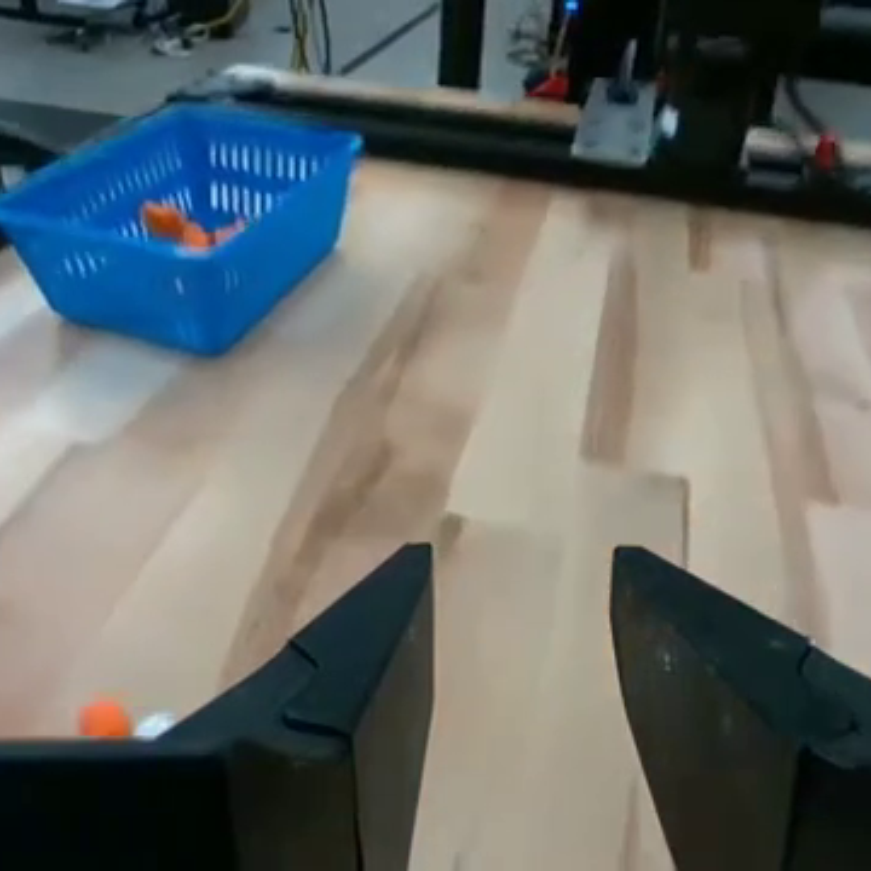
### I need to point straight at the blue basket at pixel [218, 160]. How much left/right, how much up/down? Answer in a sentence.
Aligning the claw with the blue basket in the gripper's frame takes 145 millimetres left and 55 millimetres up.

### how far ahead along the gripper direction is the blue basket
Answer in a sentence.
The along-axis distance from the fingertips to the blue basket works out to 372 millimetres.

